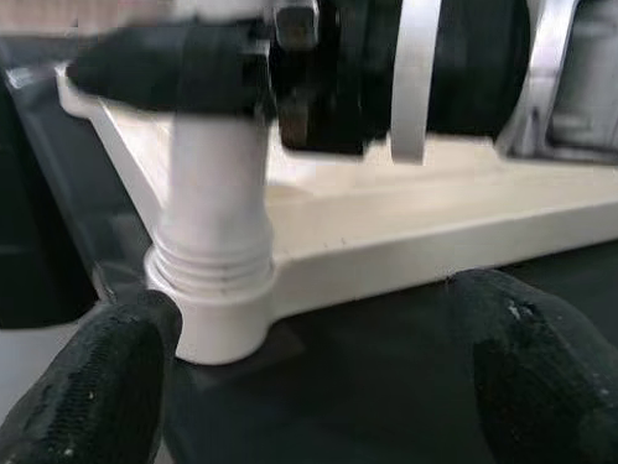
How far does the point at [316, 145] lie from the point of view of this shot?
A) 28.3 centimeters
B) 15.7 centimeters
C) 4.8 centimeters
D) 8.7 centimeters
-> B) 15.7 centimeters
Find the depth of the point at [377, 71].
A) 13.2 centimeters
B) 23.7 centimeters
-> A) 13.2 centimeters
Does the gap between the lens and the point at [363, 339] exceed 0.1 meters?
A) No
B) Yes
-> B) Yes
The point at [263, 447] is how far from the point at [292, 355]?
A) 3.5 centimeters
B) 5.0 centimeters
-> B) 5.0 centimeters
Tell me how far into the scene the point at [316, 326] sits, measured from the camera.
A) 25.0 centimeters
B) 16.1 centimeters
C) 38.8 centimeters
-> A) 25.0 centimeters
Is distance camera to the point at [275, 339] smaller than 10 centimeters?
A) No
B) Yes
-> A) No
